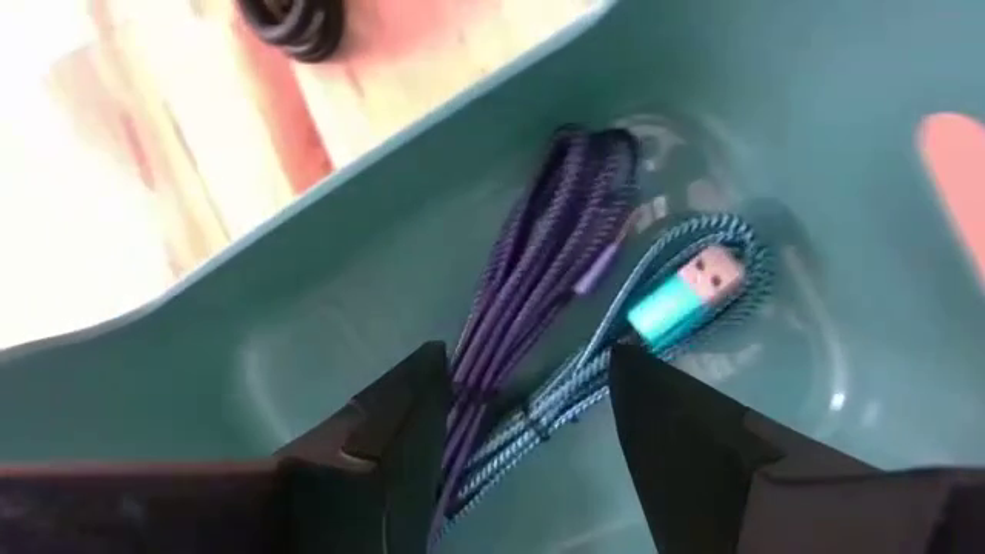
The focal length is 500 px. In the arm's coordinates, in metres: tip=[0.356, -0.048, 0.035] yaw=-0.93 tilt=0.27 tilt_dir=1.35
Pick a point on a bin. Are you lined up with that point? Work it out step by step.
Bin: at (282, 307)
Going straight down, the gripper lands at: (552, 330)
Offset right in the image ≈ -0.088 m
Offset up in the image ≈ 0.004 m
Image right, in the arm's axes = (cos(yaw), sin(yaw)) = (cos(-0.93), sin(-0.93)) = (0.598, -0.802)
Image up, in the arm's axes = (-sin(yaw), cos(yaw)) = (0.802, 0.598)
Move = offset right × image right + offset up × image up = -0.088 × (0.598, -0.802) + 0.004 × (0.802, 0.598) = (-0.049, 0.073) m
Target = tip + move = (0.356, -0.048) + (-0.049, 0.073) = (0.307, 0.025) m
Distance to move = √((-0.049)² + 0.073²) = 0.088 m
Lined up (within 0.02 m)? 0.088 ≥ 0.02, so no
